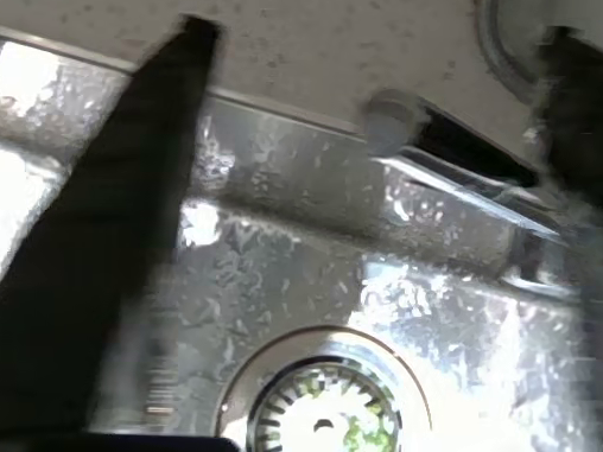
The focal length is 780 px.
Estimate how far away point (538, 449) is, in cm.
43.2
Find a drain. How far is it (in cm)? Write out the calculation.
Position in the image: (325, 409)
Endpoints: (220, 419), (429, 419)
Apparent size = 429 − 220 = 209 px
Physical size ≈ 11.7 cm
Depth = focal length × physical size / apparent size = 780 × 11.7 / 209 = 43.7 cm
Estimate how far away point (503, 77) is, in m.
0.244
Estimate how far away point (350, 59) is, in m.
0.246
